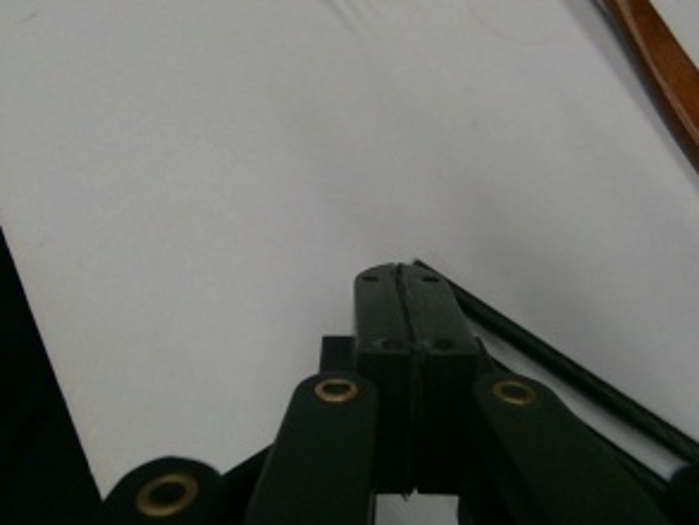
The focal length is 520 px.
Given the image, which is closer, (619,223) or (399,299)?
(399,299)

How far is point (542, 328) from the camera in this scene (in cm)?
11.8

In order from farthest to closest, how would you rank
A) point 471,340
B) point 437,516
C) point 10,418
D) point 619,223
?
point 10,418
point 619,223
point 437,516
point 471,340

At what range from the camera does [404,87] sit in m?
0.148

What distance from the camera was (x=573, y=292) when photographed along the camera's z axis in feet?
0.397

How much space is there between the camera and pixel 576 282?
12.2 cm

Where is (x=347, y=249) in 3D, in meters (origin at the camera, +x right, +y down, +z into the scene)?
(-0.001, -0.003, 0.129)

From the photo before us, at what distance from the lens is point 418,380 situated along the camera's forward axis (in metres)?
0.074

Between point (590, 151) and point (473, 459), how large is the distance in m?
0.097

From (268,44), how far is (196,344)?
9.4cm

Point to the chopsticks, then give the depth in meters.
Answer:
(578, 375), 0.112 meters

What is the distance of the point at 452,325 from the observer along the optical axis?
0.262 feet

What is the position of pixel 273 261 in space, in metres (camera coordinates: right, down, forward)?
(-0.019, 0.000, 0.130)

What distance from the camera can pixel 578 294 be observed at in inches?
4.75

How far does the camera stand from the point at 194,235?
0.440 ft

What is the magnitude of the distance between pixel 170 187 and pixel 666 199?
5.03 inches

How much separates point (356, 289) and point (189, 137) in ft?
0.270

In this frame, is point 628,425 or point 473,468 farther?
point 628,425
